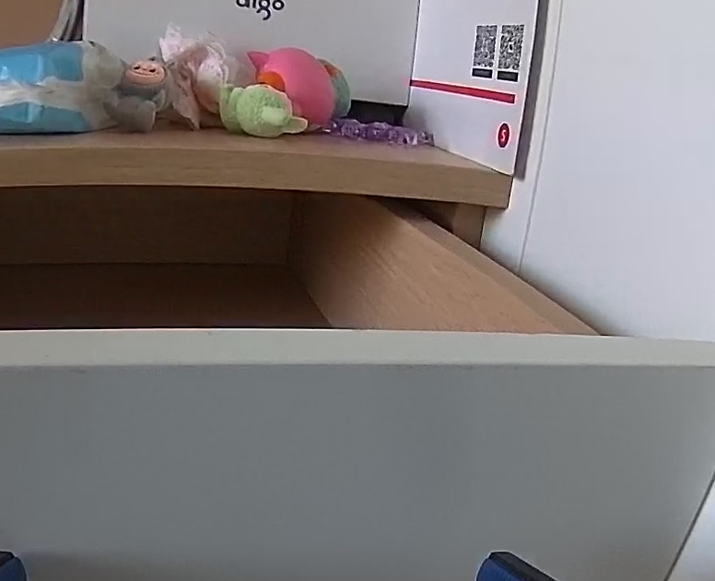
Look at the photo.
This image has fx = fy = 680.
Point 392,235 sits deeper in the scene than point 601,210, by 0.079 m.
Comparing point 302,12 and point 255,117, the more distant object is point 302,12.
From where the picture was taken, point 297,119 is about 0.331 m away.
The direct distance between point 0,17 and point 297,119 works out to 0.624 m.
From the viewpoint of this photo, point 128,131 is 0.319 m away.
